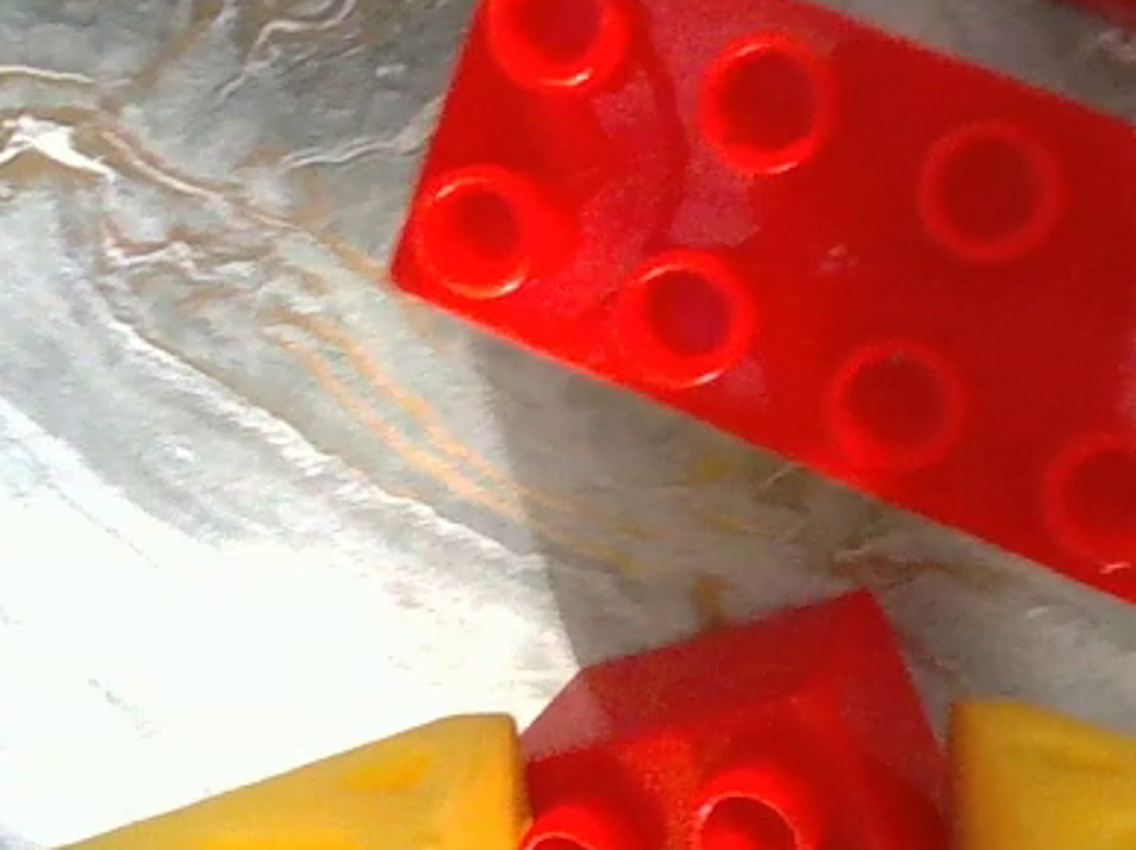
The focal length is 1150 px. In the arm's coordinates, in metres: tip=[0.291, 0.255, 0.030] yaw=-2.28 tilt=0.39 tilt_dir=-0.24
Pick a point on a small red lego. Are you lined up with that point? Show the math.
Small red lego: pixel (734, 848)
Spot straight below the gripper: (735, 762)
Gap right in the image ~ 0.002 m
Gap up in the image ~ -0.001 m
Image right, in the arm's axes = (cos(yaw), sin(yaw)) = (cos(-2.28), sin(-2.28)) = (-0.651, -0.759)
Image up, in the arm's axes = (-sin(yaw), cos(yaw)) = (0.759, -0.651)
Move = gap right * image right + gap up * image up = 0.002 * (-0.651, -0.759) + (-0.001) * (0.759, -0.651) = (-0.002, -0.001) m
Goal = tip + move = (0.291, 0.255) + (-0.002, -0.001) = (0.289, 0.254) m
Distance to move = sqrt((-0.002)**2 + (-0.001)**2) = 0.002 m
Lined up (within 0.02 m)? 0.002 < 0.02, so yes
